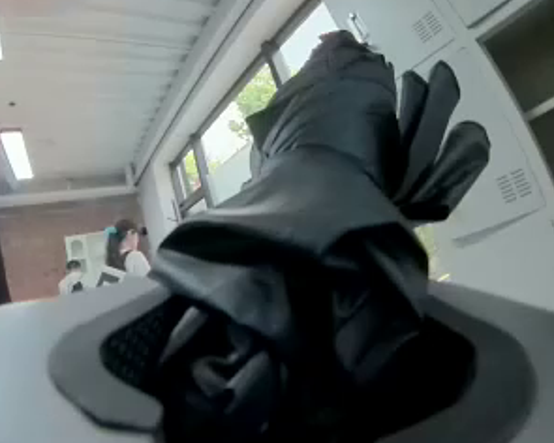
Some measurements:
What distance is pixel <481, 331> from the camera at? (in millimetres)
Approximately 69 millimetres
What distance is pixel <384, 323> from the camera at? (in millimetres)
Approximately 86 millimetres
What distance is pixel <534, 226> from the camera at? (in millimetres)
Approximately 521 millimetres
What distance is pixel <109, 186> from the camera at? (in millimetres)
Approximately 4086 millimetres
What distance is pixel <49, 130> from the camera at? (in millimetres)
Approximately 2576 millimetres
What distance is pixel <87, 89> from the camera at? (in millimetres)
Approximately 2200 millimetres
